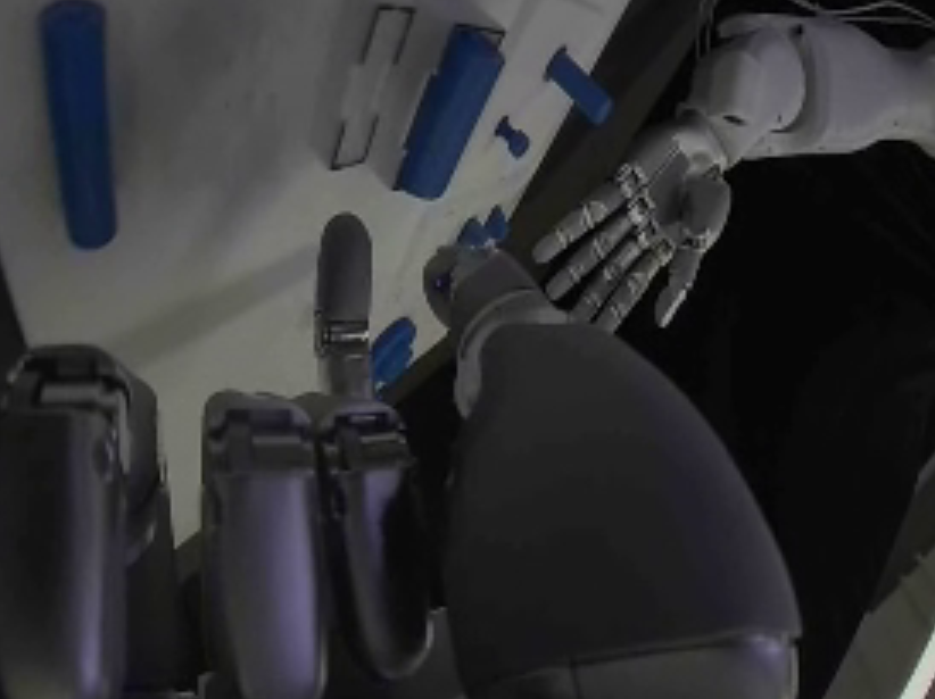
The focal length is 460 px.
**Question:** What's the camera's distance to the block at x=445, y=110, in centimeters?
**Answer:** about 17.8 cm

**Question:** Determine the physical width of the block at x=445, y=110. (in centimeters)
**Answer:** about 2.5 cm

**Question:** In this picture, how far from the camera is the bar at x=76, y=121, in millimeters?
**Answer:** about 79 mm

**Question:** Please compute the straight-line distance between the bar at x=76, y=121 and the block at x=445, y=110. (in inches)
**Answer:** about 5.3 in

